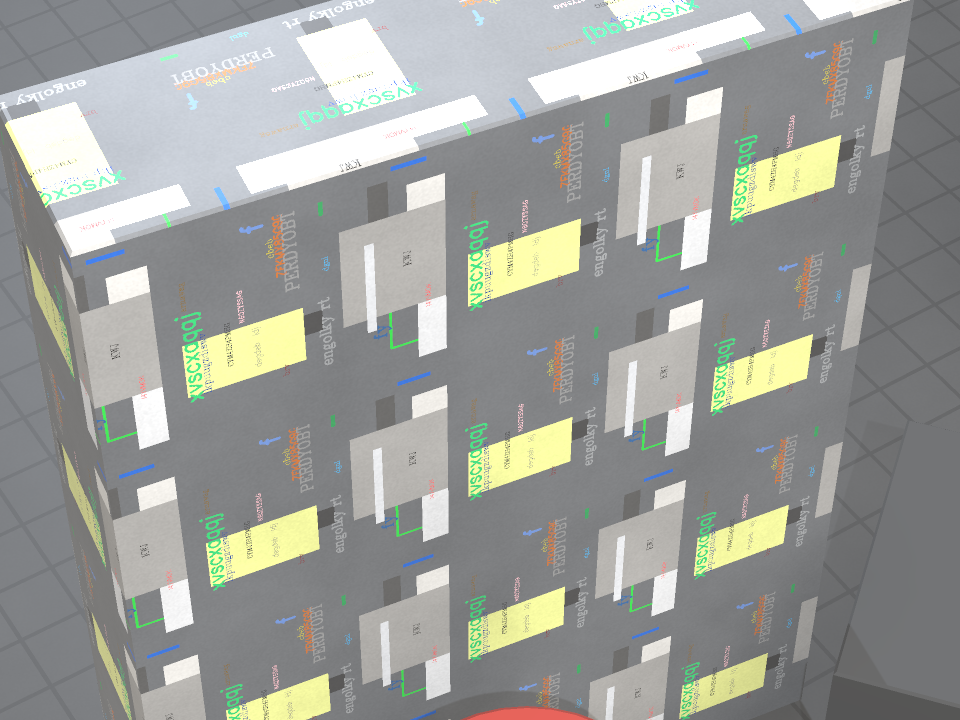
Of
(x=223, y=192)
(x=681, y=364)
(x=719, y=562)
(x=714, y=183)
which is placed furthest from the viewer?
(x=719, y=562)

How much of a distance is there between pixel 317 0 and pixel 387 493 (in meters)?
0.439

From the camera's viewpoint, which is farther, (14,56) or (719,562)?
(14,56)

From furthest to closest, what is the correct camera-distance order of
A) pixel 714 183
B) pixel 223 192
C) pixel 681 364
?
pixel 681 364 → pixel 714 183 → pixel 223 192

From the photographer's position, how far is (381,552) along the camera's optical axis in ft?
2.178

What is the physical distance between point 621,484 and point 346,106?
15.9 cm

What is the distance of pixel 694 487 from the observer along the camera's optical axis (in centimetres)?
70.4

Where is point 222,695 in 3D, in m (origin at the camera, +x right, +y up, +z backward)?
(-0.068, -0.088, -0.677)

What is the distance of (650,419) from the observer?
0.674 metres

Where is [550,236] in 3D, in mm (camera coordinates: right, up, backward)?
(17, 29, -607)

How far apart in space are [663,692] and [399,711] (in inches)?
3.72

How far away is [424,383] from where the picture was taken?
0.624m

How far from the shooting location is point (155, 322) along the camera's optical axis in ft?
1.869

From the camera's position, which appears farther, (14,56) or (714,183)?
(14,56)

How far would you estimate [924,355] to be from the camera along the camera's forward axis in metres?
0.913

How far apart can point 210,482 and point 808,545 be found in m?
0.211

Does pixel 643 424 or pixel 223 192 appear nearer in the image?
pixel 223 192

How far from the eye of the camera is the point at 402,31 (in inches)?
23.40

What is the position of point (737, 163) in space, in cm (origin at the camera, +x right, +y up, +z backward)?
(6.2, 4.7, -61.8)

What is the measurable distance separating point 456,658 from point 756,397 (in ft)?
0.364

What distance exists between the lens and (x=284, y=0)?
3.431 ft

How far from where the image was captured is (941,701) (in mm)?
735

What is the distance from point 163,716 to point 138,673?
0.073 feet
